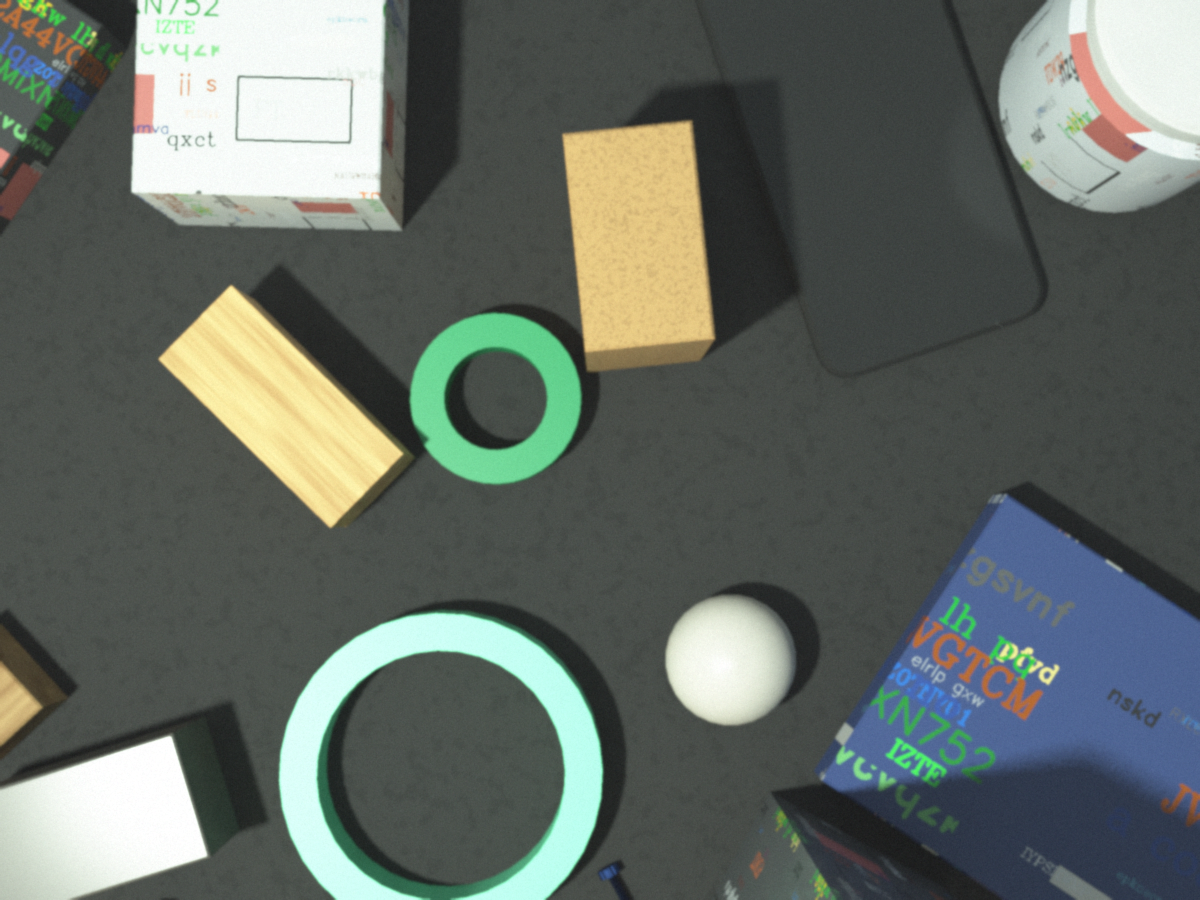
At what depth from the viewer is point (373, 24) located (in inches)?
23.76

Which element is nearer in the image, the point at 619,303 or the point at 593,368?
the point at 619,303

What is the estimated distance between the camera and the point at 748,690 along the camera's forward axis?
63.1 cm

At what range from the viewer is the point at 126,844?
0.615 m

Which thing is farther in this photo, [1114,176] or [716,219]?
[716,219]

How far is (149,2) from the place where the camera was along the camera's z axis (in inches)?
23.77

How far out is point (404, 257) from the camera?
0.672 m

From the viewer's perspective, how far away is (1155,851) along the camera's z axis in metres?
0.643

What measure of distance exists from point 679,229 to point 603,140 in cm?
3.2

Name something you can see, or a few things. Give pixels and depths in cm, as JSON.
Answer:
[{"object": "block", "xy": [287, 408], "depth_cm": 62.8}, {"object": "box", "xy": [639, 245], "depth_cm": 58.5}]

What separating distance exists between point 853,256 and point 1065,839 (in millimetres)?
191

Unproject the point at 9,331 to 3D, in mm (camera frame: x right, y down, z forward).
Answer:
(-188, -38, 671)

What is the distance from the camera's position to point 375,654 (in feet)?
2.115

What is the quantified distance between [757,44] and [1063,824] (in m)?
0.259

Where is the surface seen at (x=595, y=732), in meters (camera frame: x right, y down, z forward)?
(-0.001, 0.086, 0.644)

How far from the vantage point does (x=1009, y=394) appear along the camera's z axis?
0.671 metres

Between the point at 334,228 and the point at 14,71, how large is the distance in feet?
0.353
